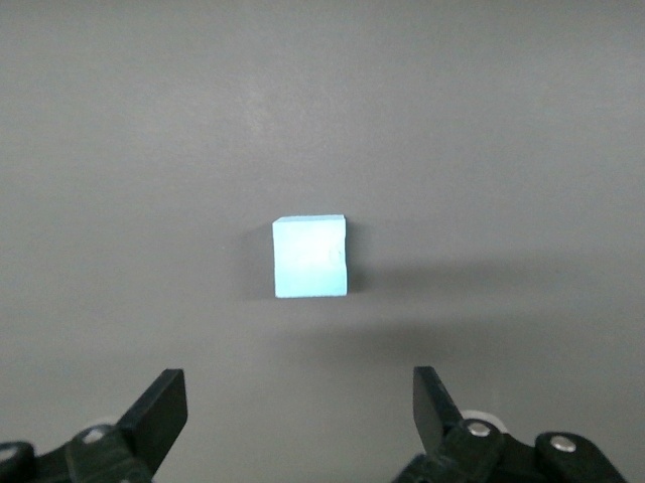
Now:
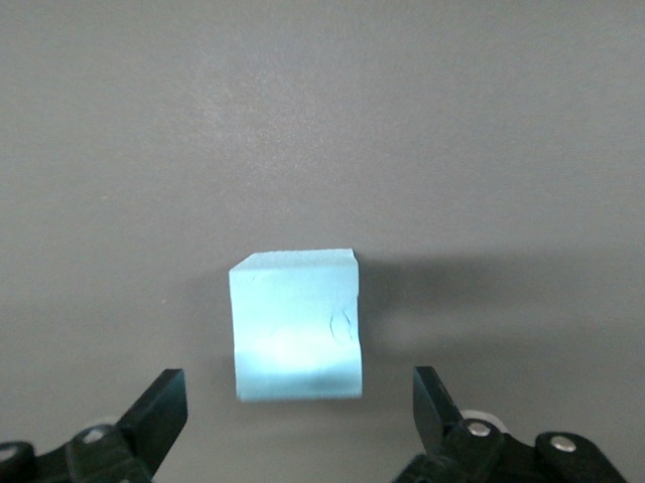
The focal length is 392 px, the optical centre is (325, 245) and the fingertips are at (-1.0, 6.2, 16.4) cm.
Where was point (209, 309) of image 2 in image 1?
[252, 253]
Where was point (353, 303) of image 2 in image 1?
[342, 241]
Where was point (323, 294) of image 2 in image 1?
[326, 236]
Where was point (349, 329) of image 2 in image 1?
[340, 257]
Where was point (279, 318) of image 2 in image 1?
[302, 249]
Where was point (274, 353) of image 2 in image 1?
[297, 270]
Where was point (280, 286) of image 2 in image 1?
[303, 230]
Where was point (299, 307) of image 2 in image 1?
[312, 244]
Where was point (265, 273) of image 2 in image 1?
[294, 224]
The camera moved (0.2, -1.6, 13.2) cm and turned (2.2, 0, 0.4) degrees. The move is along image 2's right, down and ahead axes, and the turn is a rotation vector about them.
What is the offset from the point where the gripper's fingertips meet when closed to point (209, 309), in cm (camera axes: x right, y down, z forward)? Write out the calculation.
Same point in image 1: (252, 253)
Lens distortion: small
Without the rotation = (252, 253) rotated by (-2.2, 0, -0.4) degrees = (252, 269)
Shift in x = 252 − 209 = 43 px
Pixels from centre = 252 − 325 = -73 px
Depth = (focal length × move right − pixels from centre × move ahead) ÷ shift = (392 × 0.2 − (-73) × 13.2) ÷ 43 = (78.4 − (-963.6)) ÷ 43 = 1042 ÷ 43 = 24.2 cm
Right of the camera = (x − centre x) × depth ÷ focal length = (209 − 325) × 24.2 ÷ 392 = -7.2 cm
Down from the camera = (y − centre y) × depth ÷ focal length = (309 − 245) × 24.2 ÷ 392 = 4.0 cm
Offset = (right, down, depth) − fingertips = (-7.2, 4.0, 24.2) − (-1.0, 6.2, 16.4) = (-6.2, -2.2, 7.8) cm
Between the fingers? no
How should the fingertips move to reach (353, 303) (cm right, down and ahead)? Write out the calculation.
Same point in image 1: (342, 241)
Lens distortion: small
Without the rotation = (342, 241) rotated by (-2.2, 0, -0.4) degrees = (342, 256)
Shift in y = 256 − 303 = -47 px
Pixels from centre = 256 − 245 = 11 px
Depth = (focal length × move down − pixels from centre × move ahead) ÷ shift = (392 × (-1.6) − 11 × 13.2) ÷ (-47) = (-627.2 − 145.2) ÷ (-47) = -772.4 ÷ (-47) = 16.4 cm
Right of the camera = (x − centre x) × depth ÷ focal length = (353 − 325) × 16.4 ÷ 392 = 1.2 cm
Down from the camera = (y − centre y) × depth ÷ focal length = (303 − 245) × 16.4 ÷ 392 = 2.4 cm
Offset = (right, down, depth) − fingertips = (1.2, 2.4, 16.4) − (-1.0, 6.2, 16.4) = (2.2, -3.8, 0.0) cm
Between the fingers? no
